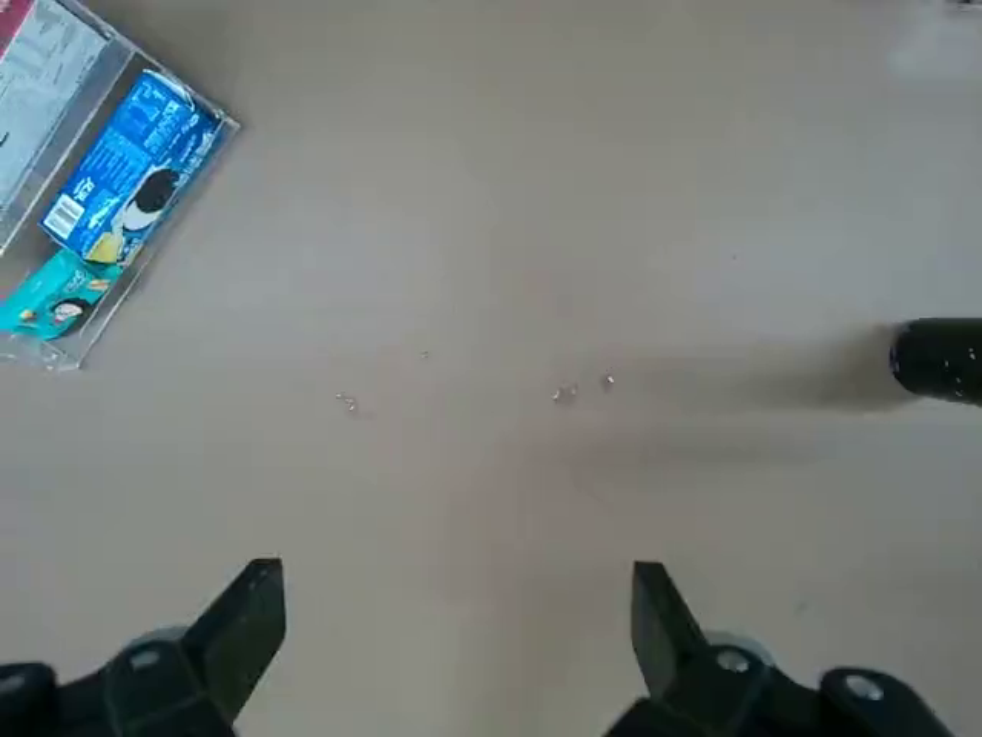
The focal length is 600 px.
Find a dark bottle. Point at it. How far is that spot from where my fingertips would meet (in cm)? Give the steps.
Where the fingertips would meet: at (462, 570), depth ~ 15.6 cm
Dark bottle: at (936, 353), depth ~ 58.0 cm
Ahead = object depth - fingertip depth = 58.0 - 15.6 = 42.4 cm
Right of the fingertips ~ 44.4 cm
Down from the fingertips ~ -7.3 cm
Total distance = sqrt(ahead**2 + right**2 + down**2) = sqrt(42.4**2 + 44.4**2 + (-7.3)**2) = 61.8 cm
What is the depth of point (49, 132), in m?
0.507
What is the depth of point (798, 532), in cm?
66.2
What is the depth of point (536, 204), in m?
0.621
